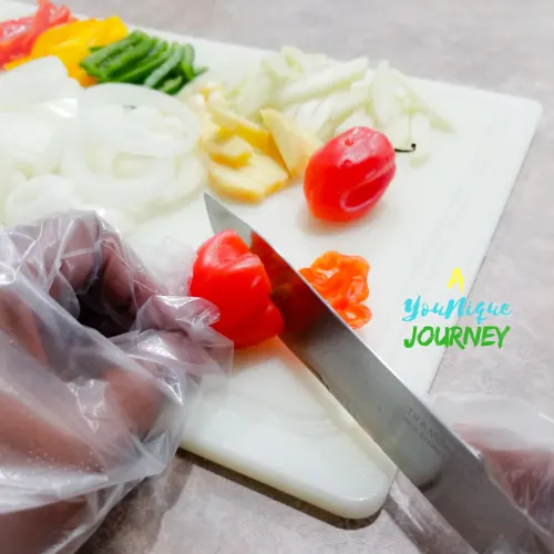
depth to the white onion slice seen at (x=140, y=100)	0.51 meters
the spot at (x=22, y=131) behind the red pepper seen at (x=236, y=289) (depth)	0.08 meters
the spot at (x=22, y=131) → the spot at (x=509, y=378) length	0.25 meters
the spot at (x=514, y=53) depth beyond the spot at (x=360, y=180)	0.17 meters
the spot at (x=509, y=378) depth from viewpoint	0.42 meters
true distance the red pepper seen at (x=236, y=289) to the white onion slice seen at (x=140, y=100)	0.16 meters
distance the spot at (x=360, y=180) to the spot at (x=514, y=53)	0.22 meters
